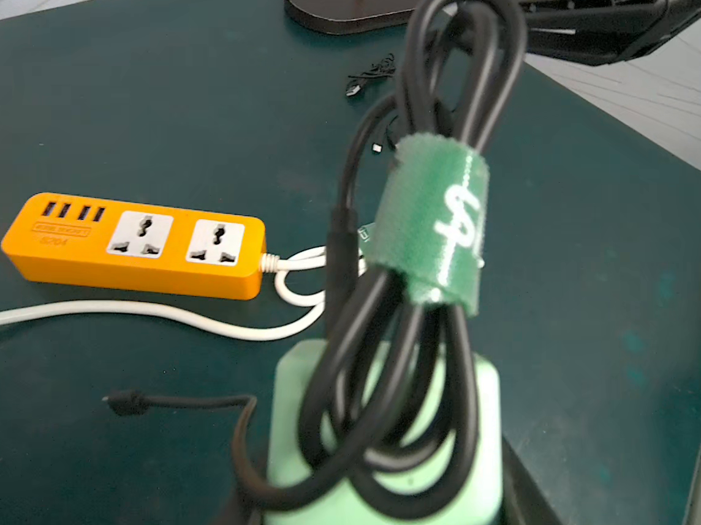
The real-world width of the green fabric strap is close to 1.9 cm.
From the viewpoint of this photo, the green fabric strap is 6.9 cm away.
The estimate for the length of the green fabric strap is 2.8 cm.
